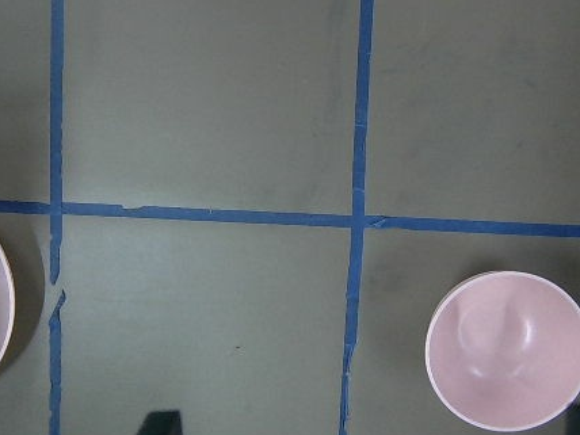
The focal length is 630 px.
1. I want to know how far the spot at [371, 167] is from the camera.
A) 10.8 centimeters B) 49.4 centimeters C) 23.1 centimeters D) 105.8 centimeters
B
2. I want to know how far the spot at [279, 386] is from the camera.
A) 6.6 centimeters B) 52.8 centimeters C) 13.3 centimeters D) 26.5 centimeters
B
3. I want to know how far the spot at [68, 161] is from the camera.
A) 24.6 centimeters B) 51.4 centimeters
B
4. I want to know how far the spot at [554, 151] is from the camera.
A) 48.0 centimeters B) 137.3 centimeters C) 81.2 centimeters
A
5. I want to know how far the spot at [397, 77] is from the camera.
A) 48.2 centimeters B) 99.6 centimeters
A
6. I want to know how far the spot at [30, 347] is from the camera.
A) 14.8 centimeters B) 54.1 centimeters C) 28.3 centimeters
B
